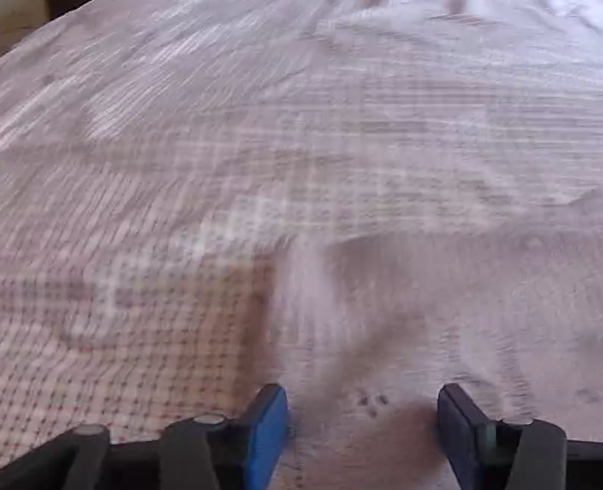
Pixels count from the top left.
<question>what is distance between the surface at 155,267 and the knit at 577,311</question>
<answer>19.4 centimeters</answer>
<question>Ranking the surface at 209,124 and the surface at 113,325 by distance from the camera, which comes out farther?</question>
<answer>the surface at 209,124</answer>
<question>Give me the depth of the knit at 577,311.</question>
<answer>21.0 centimeters</answer>
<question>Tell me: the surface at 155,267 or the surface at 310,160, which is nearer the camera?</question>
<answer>the surface at 155,267</answer>
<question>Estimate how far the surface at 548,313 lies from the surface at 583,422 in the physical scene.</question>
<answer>6.1 centimeters</answer>
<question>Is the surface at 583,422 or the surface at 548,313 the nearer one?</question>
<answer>the surface at 583,422</answer>
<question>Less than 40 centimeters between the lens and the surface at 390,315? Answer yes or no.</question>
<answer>yes</answer>
